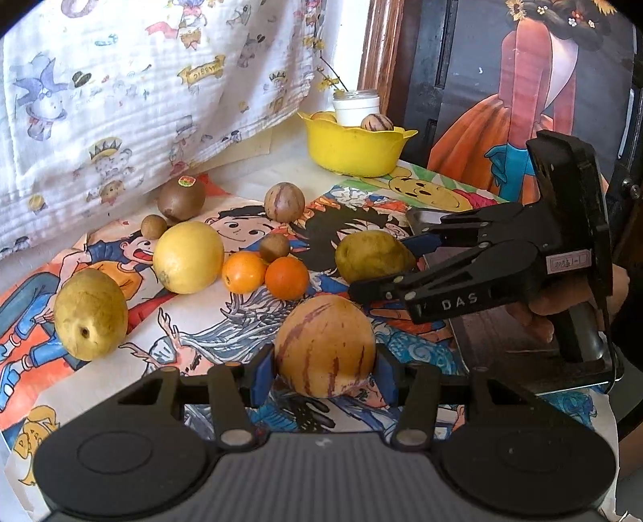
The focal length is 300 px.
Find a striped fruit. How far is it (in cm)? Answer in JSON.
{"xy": [324, 345], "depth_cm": 12.2}
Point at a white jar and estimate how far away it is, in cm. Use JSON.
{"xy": [353, 106], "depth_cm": 43.0}
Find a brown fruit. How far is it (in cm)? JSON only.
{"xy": [181, 198], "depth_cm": 28.7}
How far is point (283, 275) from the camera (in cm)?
21.4
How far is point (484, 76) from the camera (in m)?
0.586
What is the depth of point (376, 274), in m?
0.221
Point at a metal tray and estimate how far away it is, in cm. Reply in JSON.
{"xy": [490, 336], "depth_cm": 21.9}
